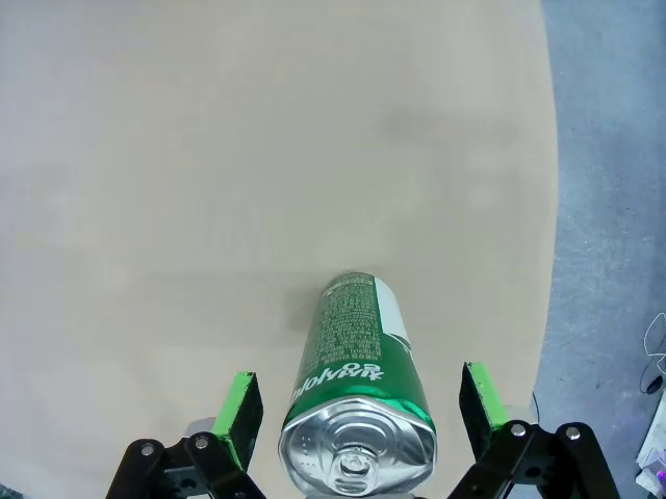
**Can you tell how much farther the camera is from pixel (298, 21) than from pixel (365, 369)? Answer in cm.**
9.0

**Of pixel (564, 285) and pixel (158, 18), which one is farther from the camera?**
pixel (564, 285)

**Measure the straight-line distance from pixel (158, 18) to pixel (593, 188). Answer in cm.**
138.4

